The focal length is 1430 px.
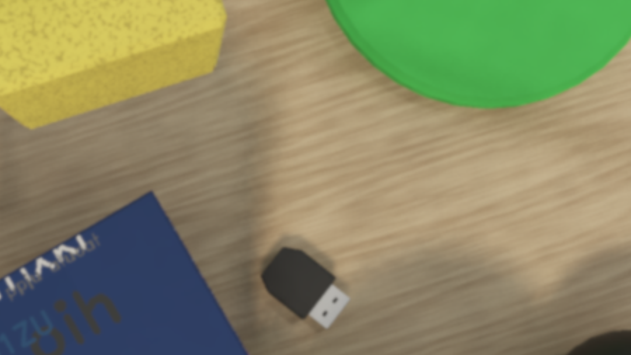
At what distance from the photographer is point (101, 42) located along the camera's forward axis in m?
0.32

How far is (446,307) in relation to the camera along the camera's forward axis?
1.775 ft

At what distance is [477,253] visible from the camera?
0.54m

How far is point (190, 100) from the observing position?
0.54 m
